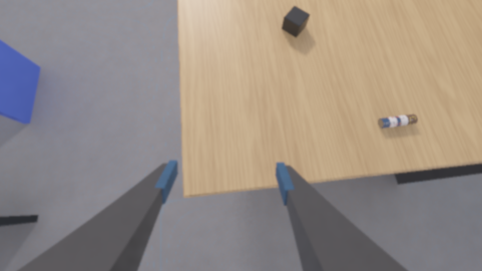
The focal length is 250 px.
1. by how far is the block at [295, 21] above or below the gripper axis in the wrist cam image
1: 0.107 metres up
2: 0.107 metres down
1
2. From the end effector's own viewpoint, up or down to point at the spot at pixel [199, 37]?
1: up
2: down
1
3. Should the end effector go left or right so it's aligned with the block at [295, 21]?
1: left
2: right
2
